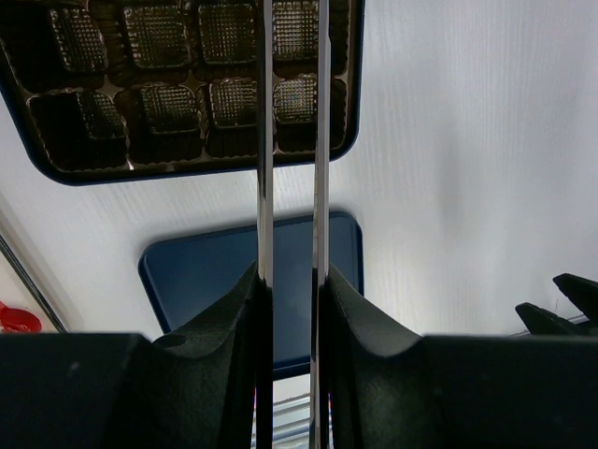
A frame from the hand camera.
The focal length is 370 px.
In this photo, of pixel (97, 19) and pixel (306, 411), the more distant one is pixel (306, 411).
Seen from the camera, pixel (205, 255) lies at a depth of 30.7 cm.
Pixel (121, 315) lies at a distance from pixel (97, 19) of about 23.3 cm.
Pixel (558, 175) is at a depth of 32.5 cm.
